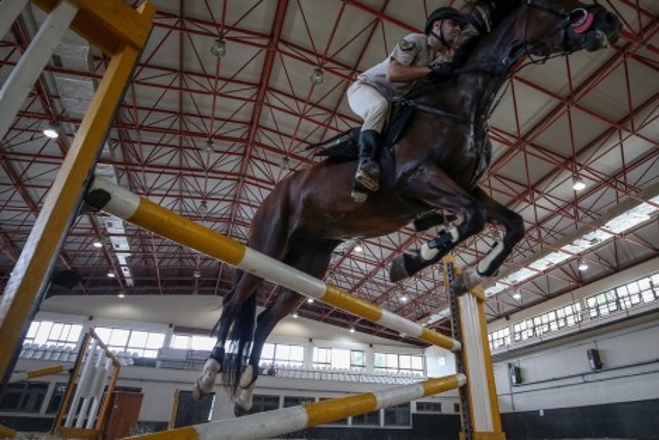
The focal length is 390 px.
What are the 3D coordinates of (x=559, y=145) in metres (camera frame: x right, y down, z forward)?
(7.52, -2.42, 11.72)

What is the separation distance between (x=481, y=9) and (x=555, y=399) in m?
20.9

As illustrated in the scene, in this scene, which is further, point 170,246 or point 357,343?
point 357,343

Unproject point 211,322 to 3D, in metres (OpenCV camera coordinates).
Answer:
(-7.30, 6.43, 26.79)

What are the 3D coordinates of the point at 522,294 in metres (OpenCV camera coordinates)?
(11.20, 4.29, 21.77)

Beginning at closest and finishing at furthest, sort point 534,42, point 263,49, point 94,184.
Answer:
point 94,184
point 534,42
point 263,49

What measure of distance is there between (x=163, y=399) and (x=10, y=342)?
23.8 m

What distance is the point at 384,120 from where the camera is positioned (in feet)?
8.18

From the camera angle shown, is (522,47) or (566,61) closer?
(522,47)

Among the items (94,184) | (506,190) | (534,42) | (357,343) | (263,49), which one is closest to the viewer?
(94,184)

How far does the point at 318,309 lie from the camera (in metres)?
29.2

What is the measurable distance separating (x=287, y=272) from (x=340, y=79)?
415 inches

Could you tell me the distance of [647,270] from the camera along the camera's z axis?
1537 cm

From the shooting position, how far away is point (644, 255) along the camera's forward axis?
15.5 metres

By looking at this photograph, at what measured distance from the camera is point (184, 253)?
24.6 m

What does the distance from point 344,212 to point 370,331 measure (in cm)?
2880

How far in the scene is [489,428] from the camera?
9.59ft

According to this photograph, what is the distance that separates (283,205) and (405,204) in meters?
0.93

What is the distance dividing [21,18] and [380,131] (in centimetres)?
989

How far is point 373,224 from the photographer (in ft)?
8.64

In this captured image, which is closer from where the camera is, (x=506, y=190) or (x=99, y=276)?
(x=506, y=190)

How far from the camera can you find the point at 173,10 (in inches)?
401

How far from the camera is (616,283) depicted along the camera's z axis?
54.7 ft
